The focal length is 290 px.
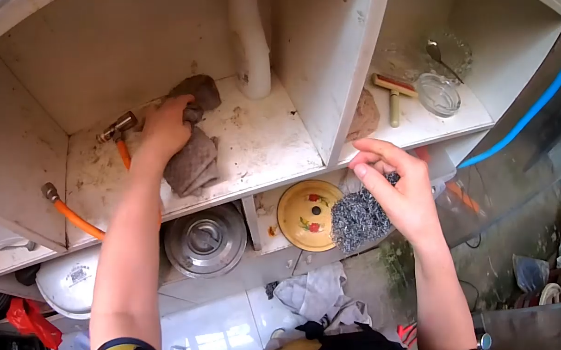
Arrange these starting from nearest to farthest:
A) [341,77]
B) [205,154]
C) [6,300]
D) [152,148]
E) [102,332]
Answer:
[102,332], [341,77], [152,148], [205,154], [6,300]

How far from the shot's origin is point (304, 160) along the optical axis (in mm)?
459

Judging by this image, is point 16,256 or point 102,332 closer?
point 102,332

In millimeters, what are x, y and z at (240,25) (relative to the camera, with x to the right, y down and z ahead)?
(-55, -237, 403)

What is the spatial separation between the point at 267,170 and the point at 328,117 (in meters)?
0.130

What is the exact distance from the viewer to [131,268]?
274mm

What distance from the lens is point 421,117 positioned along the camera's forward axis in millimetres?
518

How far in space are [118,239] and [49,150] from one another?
293 millimetres

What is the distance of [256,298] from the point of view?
51.59 inches

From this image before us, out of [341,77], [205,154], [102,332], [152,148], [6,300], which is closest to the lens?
[102,332]

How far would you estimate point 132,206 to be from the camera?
30.8 centimetres

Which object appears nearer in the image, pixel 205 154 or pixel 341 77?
pixel 341 77

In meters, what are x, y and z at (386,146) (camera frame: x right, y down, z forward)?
(0.117, -0.034, 0.299)

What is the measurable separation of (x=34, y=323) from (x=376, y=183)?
2.849ft

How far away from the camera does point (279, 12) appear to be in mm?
422

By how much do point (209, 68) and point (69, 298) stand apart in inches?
22.25

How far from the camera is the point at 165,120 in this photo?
0.387m

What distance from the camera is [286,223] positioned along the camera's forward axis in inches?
30.90

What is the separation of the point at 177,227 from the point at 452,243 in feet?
4.632

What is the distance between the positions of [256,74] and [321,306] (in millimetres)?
1044

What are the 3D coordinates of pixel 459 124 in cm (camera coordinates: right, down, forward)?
(38.3, -11.9, 51.6)

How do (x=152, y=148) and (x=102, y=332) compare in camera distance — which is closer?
(x=102, y=332)

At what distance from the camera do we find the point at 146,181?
33.1 cm
